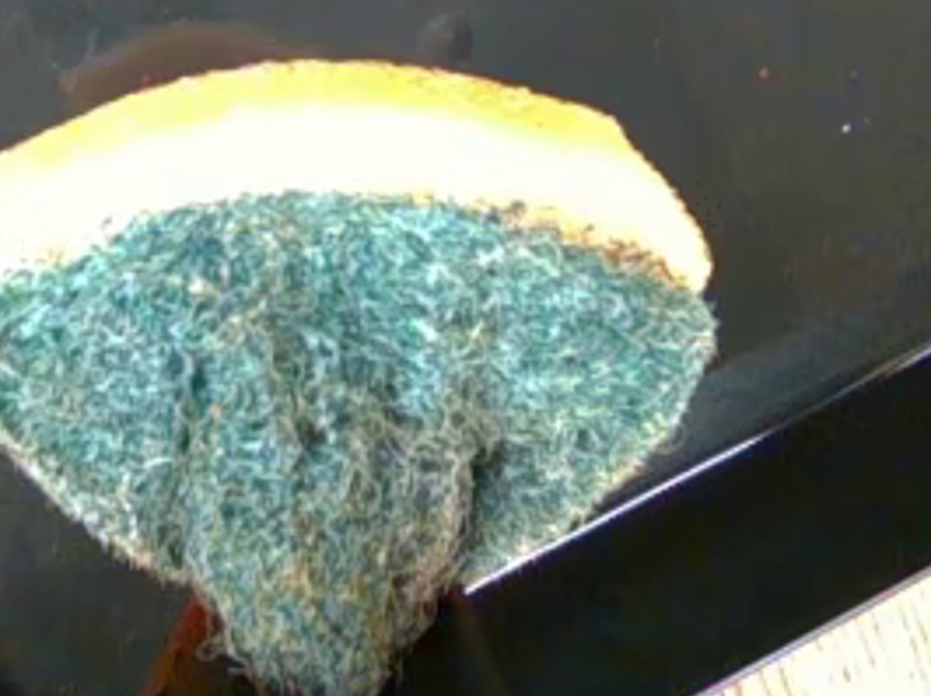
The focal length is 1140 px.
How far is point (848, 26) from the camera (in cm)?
19.1
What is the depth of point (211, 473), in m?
0.08
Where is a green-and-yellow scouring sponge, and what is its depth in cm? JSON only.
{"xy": [306, 309], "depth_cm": 7.4}
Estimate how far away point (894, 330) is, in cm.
20.1
